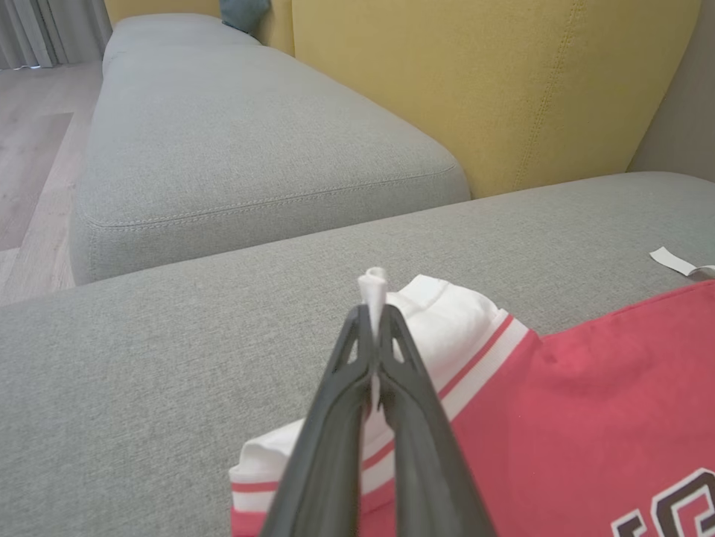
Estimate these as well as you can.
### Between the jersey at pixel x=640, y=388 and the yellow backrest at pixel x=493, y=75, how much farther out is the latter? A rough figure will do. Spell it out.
Three hundred fifty-eight millimetres.

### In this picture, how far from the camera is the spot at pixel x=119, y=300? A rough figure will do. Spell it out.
Two hundred sixty-one millimetres.

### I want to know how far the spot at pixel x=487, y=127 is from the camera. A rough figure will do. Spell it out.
Five hundred seventy-seven millimetres.

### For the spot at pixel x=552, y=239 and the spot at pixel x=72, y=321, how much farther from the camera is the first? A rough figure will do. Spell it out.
Seventy-two millimetres.

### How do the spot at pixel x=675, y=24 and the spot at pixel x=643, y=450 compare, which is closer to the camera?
The spot at pixel x=643, y=450.

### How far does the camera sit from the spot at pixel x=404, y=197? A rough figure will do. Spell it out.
Five hundred twenty-four millimetres.

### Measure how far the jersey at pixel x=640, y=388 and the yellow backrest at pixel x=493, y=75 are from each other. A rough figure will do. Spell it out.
Five hundred four millimetres.

